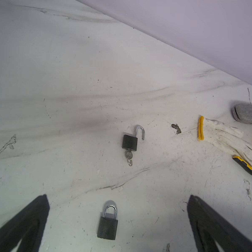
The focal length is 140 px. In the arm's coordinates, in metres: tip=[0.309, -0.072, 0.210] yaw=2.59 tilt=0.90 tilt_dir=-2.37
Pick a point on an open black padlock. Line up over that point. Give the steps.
Open black padlock: pixel (130, 142)
Spot straight below the gripper: (87, 194)
Offset right in the picture ≈ 0.082 m
Offset up in the picture ≈ 0.095 m
Picture right, in the arm's axes = (cos(yaw), sin(yaw)) = (cos(2.59), sin(2.59)) = (-0.852, 0.524)
Picture up, in the arm's axes = (-sin(yaw), cos(yaw)) = (-0.524, -0.852)
Move = offset right × picture right + offset up × picture up = 0.082 × (-0.852, 0.524) + 0.095 × (-0.524, -0.852) = (-0.120, -0.038) m
New position = tip + move = (0.309, -0.072) + (-0.120, -0.038) = (0.189, -0.110) m
Length of the move = √((-0.120)² + (-0.038)²) = 0.126 m
Lined up already (within 0.02 m)? 0.126 ≥ 0.02, so no
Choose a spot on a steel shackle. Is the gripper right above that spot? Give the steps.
Steel shackle: pixel (116, 213)
Spot straight below the gripper: (87, 194)
Offset right in the picture ≈ 0.056 m
Offset up in the picture ≈ -0.031 m
Picture right, in the arm's axes = (cos(yaw), sin(yaw)) = (cos(2.59), sin(2.59)) = (-0.852, 0.524)
Picture up, in the arm's axes = (-sin(yaw), cos(yaw)) = (-0.524, -0.852)
Move = offset right × picture right + offset up × picture up = 0.056 × (-0.852, 0.524) + (-0.031) × (-0.524, -0.852) = (-0.031, 0.056) m
New position = tip + move = (0.309, -0.072) + (-0.031, 0.056) = (0.278, -0.016) m
Length of the move = √((-0.031)² + 0.056²) = 0.064 m
Lined up (within 0.02 m)? 0.064 ≥ 0.02, so no
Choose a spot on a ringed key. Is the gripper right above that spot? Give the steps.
Ringed key: pixel (128, 155)
Spot straight below the gripper: (87, 194)
Offset right in the picture ≈ 0.080 m
Offset up in the picture ≈ 0.070 m
Picture right, in the arm's axes = (cos(yaw), sin(yaw)) = (cos(2.59), sin(2.59)) = (-0.852, 0.524)
Picture up, in the arm's axes = (-sin(yaw), cos(yaw)) = (-0.524, -0.852)
Move = offset right × picture right + offset up × picture up = 0.080 × (-0.852, 0.524) + 0.070 × (-0.524, -0.852) = (-0.105, -0.018) m
New position = tip + move = (0.309, -0.072) + (-0.105, -0.018) = (0.204, -0.090) m
Length of the move = √((-0.105)² + (-0.018)²) = 0.107 m
Lined up (within 0.02 m)? 0.107 ≥ 0.02, so no
